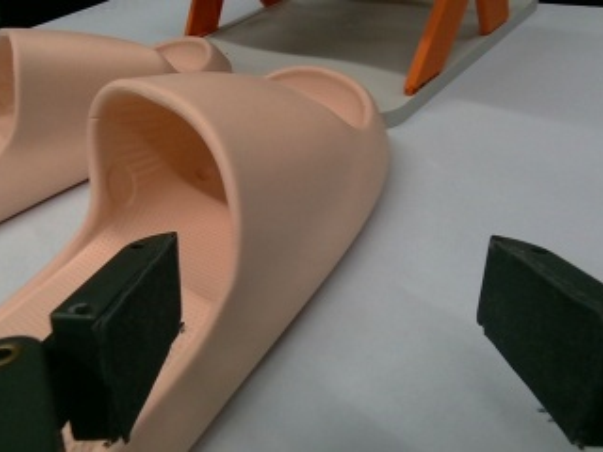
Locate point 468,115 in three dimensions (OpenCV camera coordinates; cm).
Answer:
(10.3, -6.8, 25.5)

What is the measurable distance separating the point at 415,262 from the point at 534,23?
0.955 ft

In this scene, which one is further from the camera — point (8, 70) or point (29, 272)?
point (8, 70)

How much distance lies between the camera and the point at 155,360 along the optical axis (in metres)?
0.080

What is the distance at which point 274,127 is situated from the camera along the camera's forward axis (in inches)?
5.72

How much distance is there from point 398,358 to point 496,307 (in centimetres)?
6.0

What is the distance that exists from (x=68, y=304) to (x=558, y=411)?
0.086 m

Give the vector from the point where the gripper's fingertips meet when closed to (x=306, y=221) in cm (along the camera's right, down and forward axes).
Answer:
(-0.4, -0.8, 3.4)

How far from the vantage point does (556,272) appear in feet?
0.255

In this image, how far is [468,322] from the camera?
0.500 feet

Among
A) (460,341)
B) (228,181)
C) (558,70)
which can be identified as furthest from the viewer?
(558,70)

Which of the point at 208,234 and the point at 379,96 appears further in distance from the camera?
the point at 379,96

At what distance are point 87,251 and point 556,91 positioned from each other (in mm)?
284

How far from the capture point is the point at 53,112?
0.220 metres

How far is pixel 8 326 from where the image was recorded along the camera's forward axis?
13.8 centimetres

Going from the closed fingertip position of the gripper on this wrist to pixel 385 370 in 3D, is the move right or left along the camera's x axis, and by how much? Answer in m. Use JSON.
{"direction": "right", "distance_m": 0.024}

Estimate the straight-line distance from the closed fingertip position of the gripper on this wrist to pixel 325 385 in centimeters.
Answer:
5.7

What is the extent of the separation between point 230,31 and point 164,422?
379 mm

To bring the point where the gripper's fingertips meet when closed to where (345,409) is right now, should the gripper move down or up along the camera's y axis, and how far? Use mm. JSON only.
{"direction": "down", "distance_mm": 54}

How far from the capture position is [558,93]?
26.1cm

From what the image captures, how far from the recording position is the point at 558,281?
0.244ft

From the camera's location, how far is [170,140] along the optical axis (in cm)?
19.2

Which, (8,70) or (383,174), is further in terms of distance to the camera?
(8,70)

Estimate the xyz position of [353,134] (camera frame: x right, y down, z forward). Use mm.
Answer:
(23, -40, 180)

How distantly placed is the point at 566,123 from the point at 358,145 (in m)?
0.140

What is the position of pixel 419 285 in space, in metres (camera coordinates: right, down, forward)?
(0.048, 0.024, 0.167)

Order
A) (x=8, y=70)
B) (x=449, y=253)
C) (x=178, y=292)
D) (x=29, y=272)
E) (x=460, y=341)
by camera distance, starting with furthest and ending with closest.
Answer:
(x=8, y=70)
(x=29, y=272)
(x=449, y=253)
(x=460, y=341)
(x=178, y=292)
